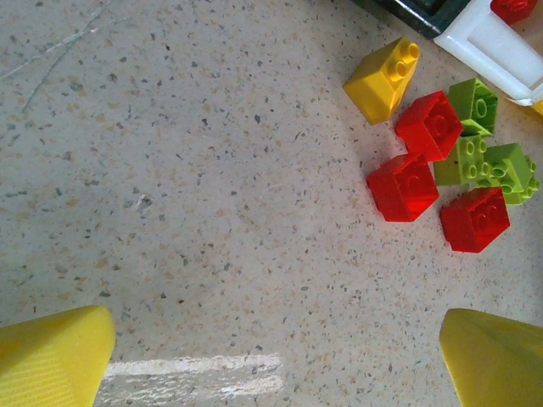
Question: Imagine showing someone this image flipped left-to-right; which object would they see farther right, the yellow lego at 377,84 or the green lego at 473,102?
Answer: the yellow lego

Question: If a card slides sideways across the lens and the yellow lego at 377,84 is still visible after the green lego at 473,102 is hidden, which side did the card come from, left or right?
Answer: right

